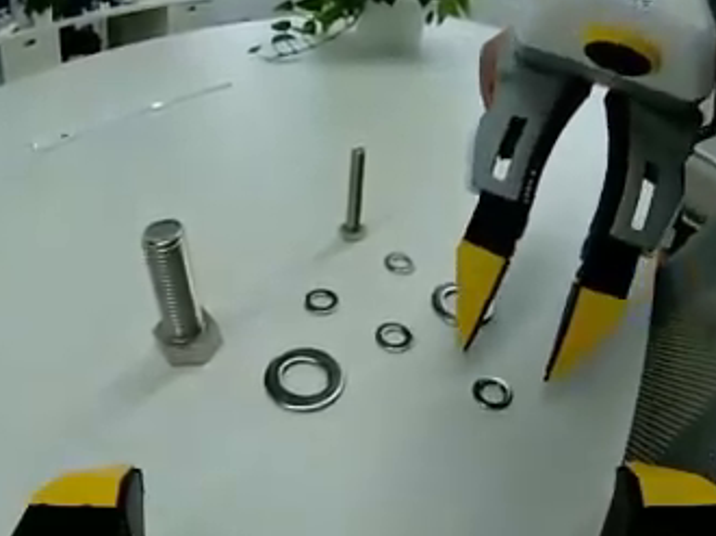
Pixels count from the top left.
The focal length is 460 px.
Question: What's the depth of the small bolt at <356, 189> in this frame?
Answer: Approximately 28.7 cm

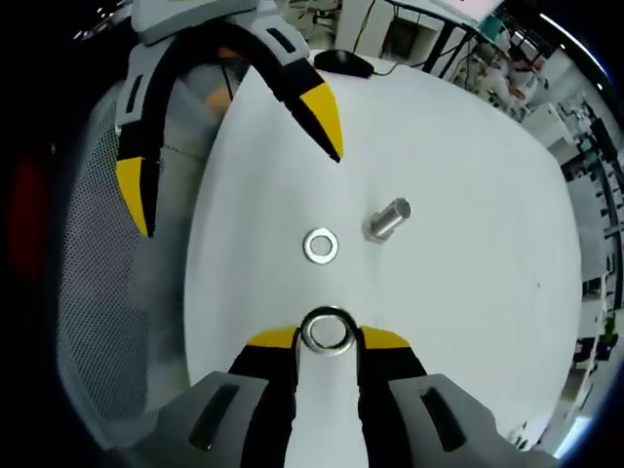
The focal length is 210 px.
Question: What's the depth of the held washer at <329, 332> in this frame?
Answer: Approximately 18.8 cm

